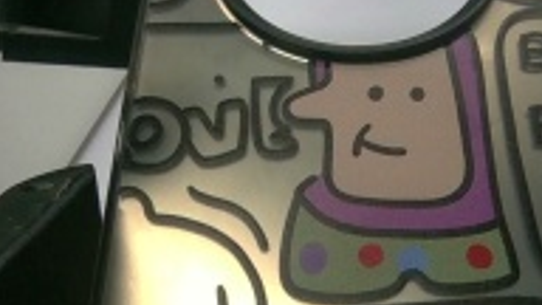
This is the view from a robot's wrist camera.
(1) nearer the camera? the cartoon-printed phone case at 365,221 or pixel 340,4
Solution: the cartoon-printed phone case at 365,221
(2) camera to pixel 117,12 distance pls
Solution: ~15.0 cm
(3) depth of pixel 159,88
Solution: ~9.7 cm
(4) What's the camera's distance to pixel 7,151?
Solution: ~29.9 cm
